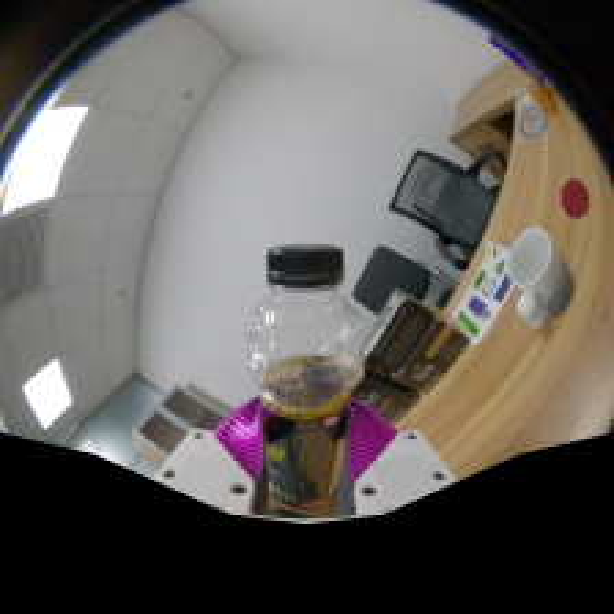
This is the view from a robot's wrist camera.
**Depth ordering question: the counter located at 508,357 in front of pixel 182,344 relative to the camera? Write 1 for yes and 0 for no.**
1

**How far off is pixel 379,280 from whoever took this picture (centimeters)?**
135.4 cm

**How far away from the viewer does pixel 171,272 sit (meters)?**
1.839 m

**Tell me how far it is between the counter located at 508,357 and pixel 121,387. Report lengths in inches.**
127.0 in

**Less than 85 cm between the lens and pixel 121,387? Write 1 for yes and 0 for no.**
0

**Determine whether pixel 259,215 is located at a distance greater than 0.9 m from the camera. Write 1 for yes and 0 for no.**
1

